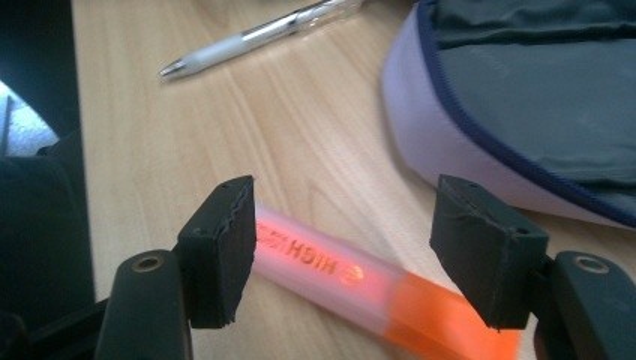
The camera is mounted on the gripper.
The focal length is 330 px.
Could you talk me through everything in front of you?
I'm looking down at a light wood-grain table with an orange and pink highlighter lying between my two dark gripper fingers. Farther back there is a white and clear pen, and on the right is a pale purple zip case with a dark lining. Beyond the left edge of the table it is mostly dark, with a small bright patch.
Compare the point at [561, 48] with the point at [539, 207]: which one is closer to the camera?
point at [539, 207]
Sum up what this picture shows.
A robot gripper's dark fingers are on either side of an orange highlighter on a wooden table, with a pen and an open zip case nearby.
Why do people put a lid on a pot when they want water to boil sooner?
The lid traps heat and steam, so the water warms up faster.
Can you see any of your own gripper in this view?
Yes, both fingers.
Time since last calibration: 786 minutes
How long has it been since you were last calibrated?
786 minutes
